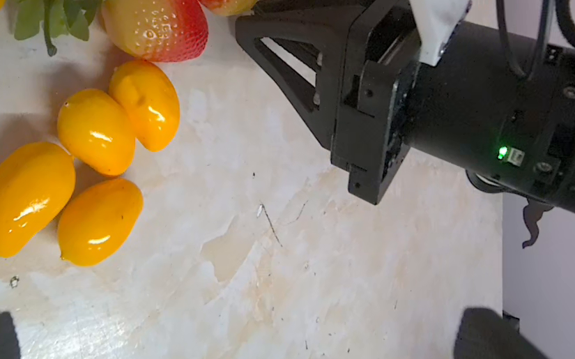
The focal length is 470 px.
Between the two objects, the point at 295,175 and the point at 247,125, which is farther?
the point at 295,175

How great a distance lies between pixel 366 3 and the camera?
21.5cm

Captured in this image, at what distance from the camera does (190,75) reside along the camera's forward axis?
9.10 inches

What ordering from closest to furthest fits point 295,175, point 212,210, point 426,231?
point 212,210 < point 295,175 < point 426,231

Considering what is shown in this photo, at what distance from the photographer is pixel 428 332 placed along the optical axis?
1.706ft

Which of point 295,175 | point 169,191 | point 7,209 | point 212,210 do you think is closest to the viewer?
point 7,209

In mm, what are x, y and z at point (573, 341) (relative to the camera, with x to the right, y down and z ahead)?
(396, 202, 773)

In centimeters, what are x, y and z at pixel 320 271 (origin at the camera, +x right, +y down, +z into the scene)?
(2.1, 5.6, 34.9)

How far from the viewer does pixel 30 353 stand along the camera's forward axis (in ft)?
0.605

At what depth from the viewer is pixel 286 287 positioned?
12.51 inches

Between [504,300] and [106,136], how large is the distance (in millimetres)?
775

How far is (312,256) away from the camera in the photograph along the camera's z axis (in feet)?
1.112

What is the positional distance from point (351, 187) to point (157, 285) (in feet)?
0.336

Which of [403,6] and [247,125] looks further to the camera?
[247,125]

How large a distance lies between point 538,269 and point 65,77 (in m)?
0.774

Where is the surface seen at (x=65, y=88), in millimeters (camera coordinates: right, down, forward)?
(-90, -34, 177)

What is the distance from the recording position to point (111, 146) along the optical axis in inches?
7.03

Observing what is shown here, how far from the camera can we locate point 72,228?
6.86 inches

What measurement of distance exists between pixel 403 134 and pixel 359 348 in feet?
0.799

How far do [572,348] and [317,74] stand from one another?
72.9 centimetres

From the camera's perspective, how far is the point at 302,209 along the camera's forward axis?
32.4 cm

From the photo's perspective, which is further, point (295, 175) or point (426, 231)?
point (426, 231)

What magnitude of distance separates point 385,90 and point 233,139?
0.112 m
